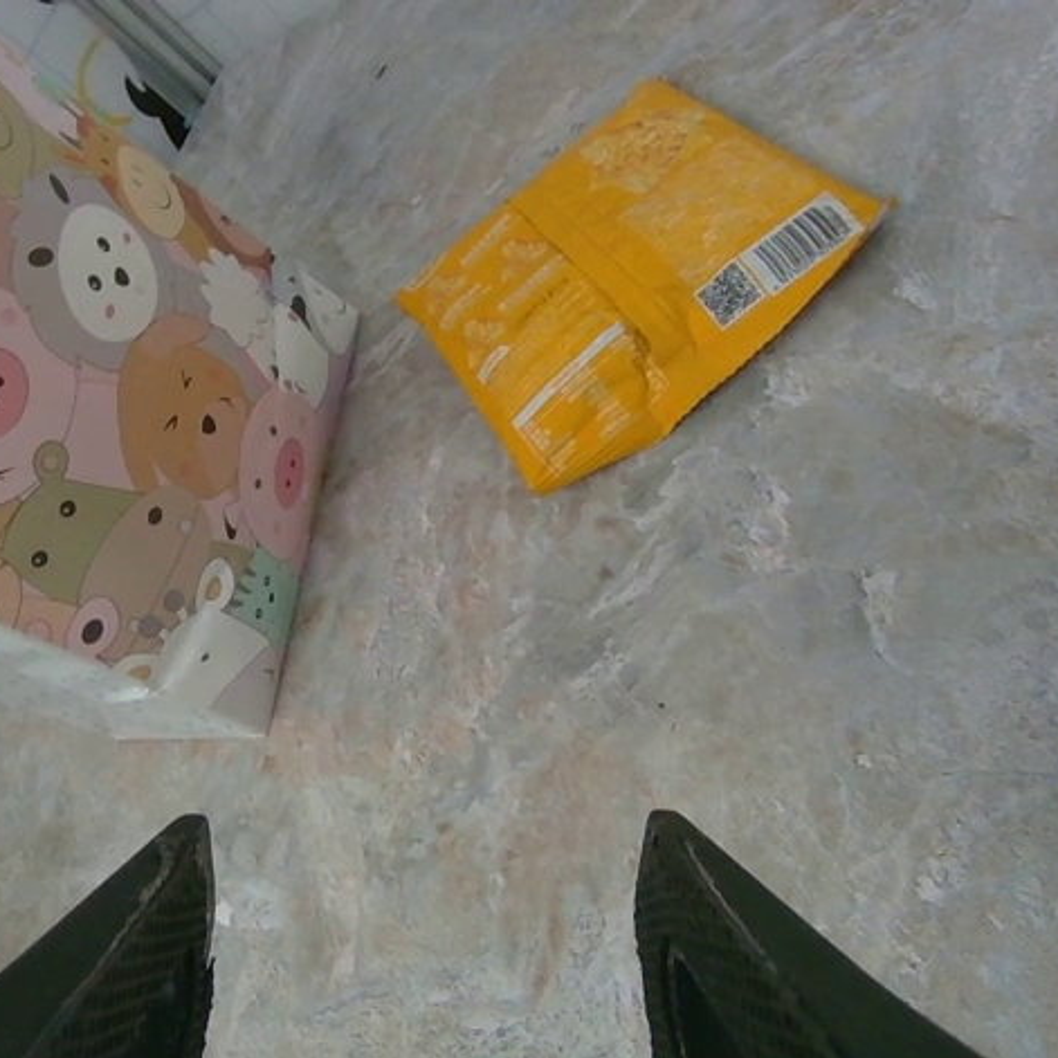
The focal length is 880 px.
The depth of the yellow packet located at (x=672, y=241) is 28.1 centimetres.
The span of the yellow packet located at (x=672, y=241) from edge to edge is 12.6 centimetres.
